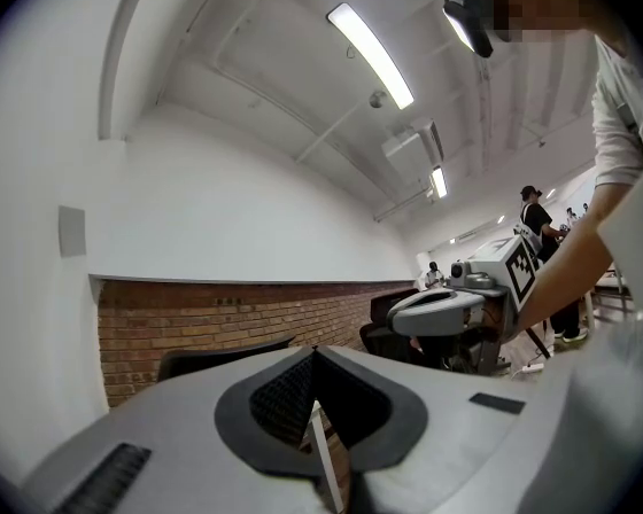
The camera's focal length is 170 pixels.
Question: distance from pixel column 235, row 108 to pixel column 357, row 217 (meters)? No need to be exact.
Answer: 2.7

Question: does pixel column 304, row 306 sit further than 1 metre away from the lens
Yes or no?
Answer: Yes.

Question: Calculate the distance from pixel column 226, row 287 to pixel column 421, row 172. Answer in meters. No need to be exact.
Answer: 3.4

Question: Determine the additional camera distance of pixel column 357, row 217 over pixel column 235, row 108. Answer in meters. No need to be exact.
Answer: 1.9

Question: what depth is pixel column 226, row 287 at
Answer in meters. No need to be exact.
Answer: 1.2

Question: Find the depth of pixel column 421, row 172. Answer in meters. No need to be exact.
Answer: 2.7

